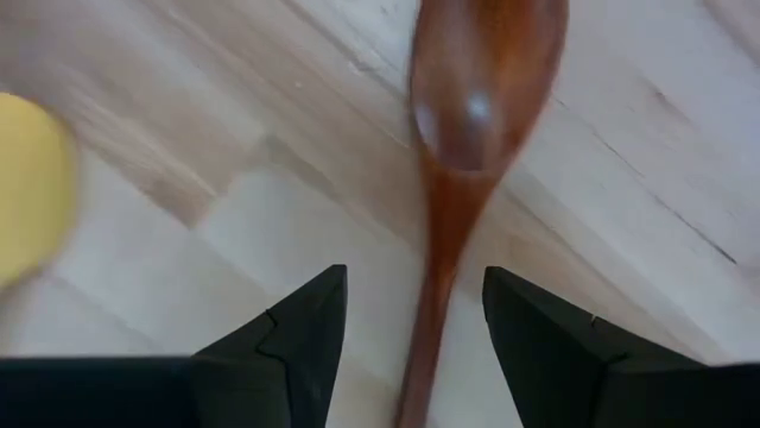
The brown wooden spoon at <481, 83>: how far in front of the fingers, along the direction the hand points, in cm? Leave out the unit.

2.5

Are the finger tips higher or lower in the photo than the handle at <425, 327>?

higher

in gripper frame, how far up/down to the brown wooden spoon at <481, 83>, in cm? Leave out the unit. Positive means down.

-5.2

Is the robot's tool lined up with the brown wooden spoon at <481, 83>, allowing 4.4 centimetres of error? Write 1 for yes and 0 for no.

0

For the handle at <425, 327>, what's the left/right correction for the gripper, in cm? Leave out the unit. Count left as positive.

-0.5

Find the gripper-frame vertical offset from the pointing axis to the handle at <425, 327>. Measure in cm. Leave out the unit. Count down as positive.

2.6

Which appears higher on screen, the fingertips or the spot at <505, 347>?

the fingertips

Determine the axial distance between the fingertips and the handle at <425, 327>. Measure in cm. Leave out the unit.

1.5

